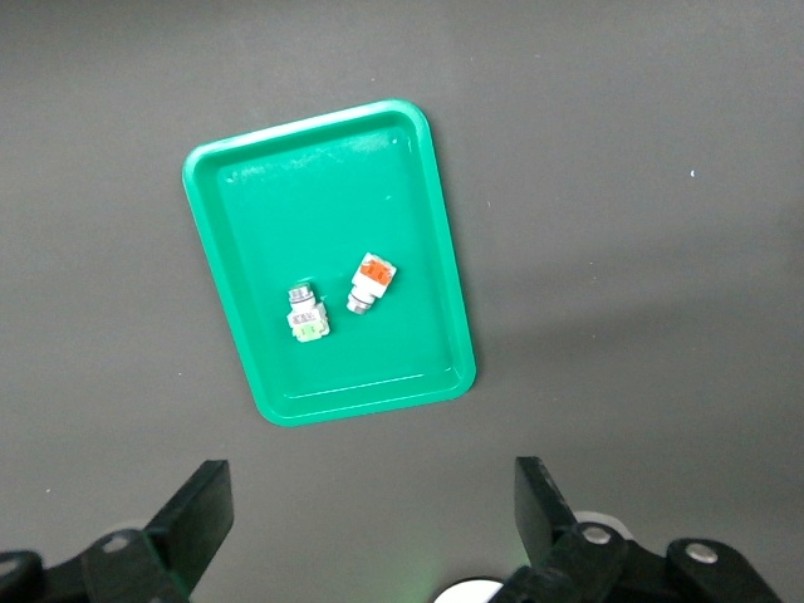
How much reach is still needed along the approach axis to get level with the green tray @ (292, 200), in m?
0.386 metres.
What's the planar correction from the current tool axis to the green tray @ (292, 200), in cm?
Left by 11.6 centimetres and up by 14.6 centimetres.
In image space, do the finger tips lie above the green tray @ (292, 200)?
No.
